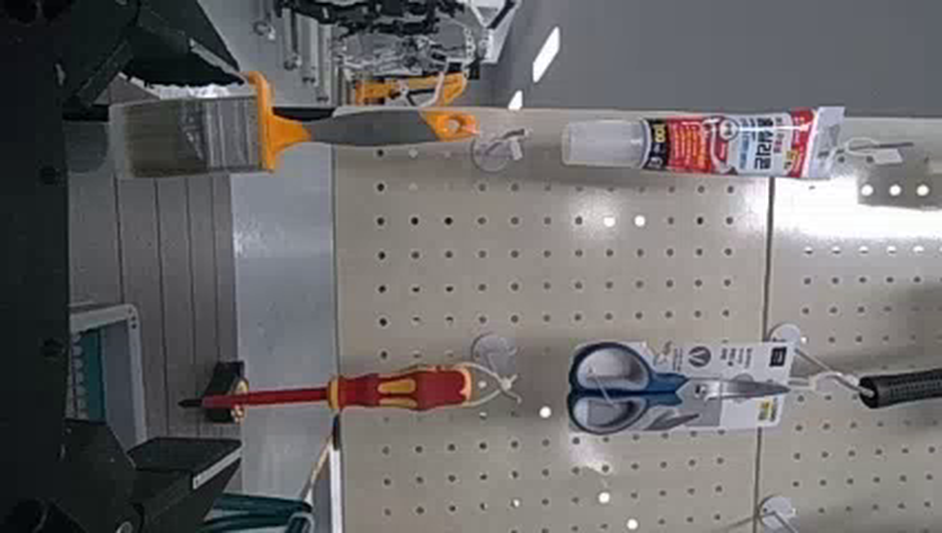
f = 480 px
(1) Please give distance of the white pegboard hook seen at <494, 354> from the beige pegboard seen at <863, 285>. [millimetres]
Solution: 366
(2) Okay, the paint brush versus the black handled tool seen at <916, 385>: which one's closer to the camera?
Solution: paint brush
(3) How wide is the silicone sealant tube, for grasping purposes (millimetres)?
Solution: 39
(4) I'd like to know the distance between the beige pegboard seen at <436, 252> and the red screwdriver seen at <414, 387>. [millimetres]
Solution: 130
